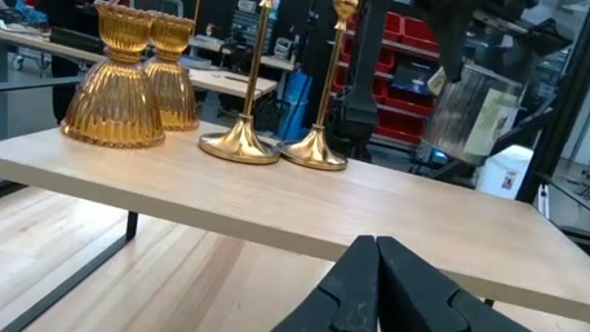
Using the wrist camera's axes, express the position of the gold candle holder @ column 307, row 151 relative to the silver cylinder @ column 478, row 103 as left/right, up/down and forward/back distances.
17.3 centimetres to the left, 5.6 centimetres down and 7.0 centimetres back.

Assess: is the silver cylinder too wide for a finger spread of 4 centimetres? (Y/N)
Y.

